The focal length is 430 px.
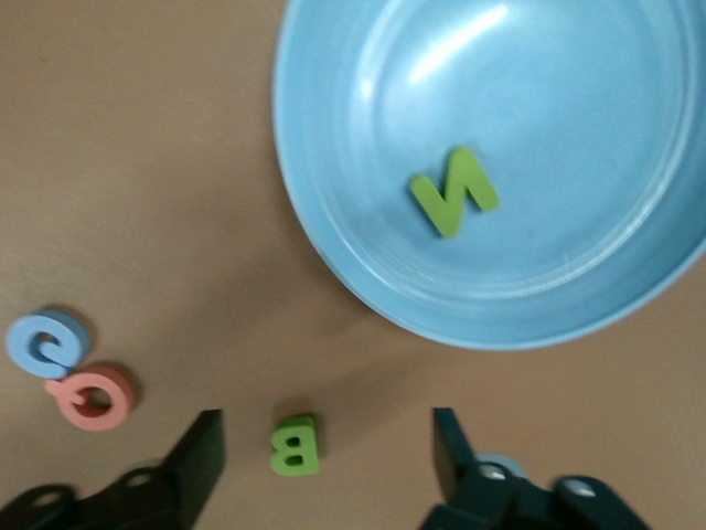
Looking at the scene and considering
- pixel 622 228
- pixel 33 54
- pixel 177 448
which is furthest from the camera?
pixel 622 228

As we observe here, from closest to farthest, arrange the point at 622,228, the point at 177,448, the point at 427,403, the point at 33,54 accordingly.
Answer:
the point at 177,448, the point at 33,54, the point at 622,228, the point at 427,403

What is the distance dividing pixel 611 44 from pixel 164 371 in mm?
252

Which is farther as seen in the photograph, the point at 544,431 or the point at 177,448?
the point at 544,431

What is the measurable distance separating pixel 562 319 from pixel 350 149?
0.406ft

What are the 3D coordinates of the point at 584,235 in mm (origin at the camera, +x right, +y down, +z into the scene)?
(108, -15, 201)

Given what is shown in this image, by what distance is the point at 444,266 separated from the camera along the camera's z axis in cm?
20.0

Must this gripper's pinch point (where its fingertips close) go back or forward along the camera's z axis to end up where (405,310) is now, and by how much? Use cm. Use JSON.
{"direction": "forward", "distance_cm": 2.2}

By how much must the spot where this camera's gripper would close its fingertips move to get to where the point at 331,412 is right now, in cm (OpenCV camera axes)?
(-0.2, 1.7, 6.2)

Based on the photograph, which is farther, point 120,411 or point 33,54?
point 120,411

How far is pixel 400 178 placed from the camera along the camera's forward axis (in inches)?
7.40

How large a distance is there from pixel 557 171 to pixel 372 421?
0.155 meters

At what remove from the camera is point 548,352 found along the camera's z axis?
0.225 meters

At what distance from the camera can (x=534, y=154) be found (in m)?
0.189

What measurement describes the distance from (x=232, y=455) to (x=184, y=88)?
18.4cm

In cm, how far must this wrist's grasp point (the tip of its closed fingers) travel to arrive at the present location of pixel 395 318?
5.0

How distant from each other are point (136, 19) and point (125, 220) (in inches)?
3.20

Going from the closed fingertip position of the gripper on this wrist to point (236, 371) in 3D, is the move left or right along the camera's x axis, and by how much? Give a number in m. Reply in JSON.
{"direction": "left", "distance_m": 0.049}

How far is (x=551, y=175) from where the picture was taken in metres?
0.192

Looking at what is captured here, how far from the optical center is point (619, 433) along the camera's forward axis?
0.244 metres

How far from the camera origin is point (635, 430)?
24.5 cm

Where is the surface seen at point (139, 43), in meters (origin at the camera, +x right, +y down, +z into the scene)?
(-0.086, -0.089, 0.169)

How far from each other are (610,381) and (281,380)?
0.587 ft

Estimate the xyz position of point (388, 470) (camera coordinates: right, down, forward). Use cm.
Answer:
(1.9, 11.5, 24.0)

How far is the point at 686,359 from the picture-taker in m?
0.233

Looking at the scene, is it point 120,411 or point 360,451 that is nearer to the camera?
point 120,411

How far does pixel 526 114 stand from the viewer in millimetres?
184
